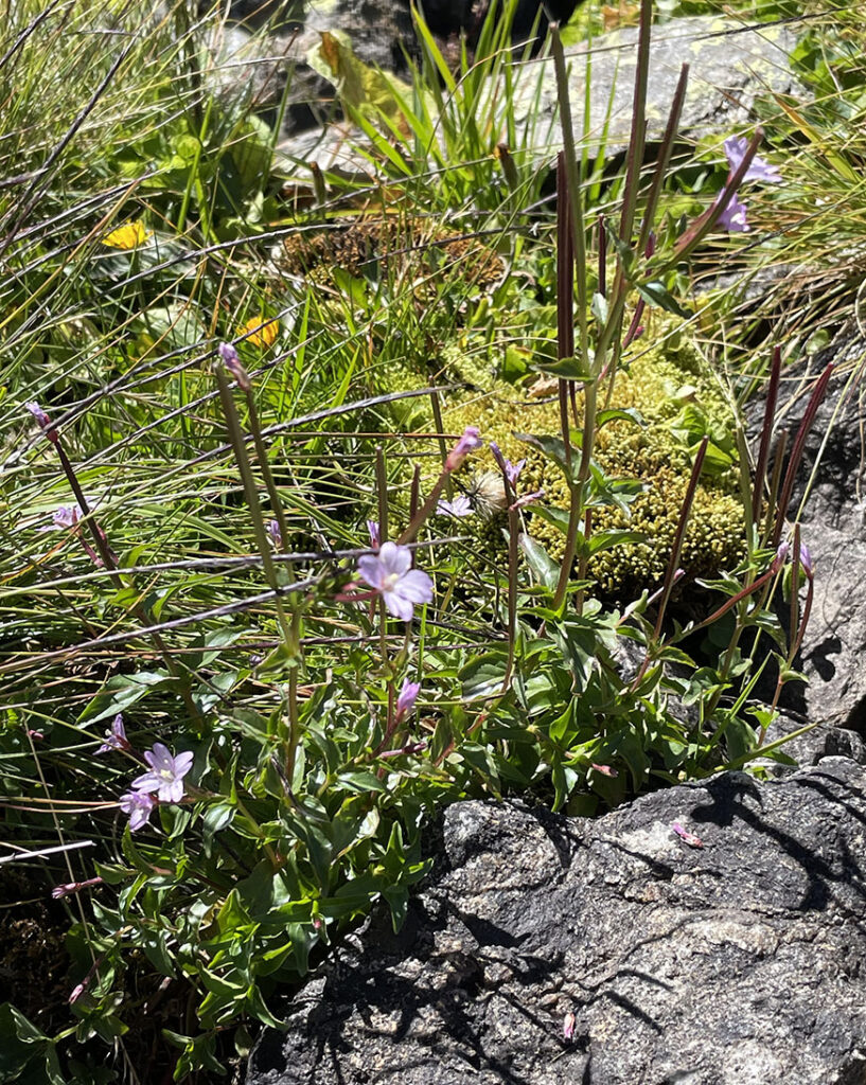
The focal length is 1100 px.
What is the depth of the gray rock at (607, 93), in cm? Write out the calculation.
Edge pixels: (513, 115), (792, 51)
Physical size: about 19.5 cm
Size in the image = sqrt((792 - 513)^2 + (115 - 51)^2) = 286 px
Distance from the camera = focal length * physical size / size in the image = 1100 * 19.5 / 286 = 75.0 cm
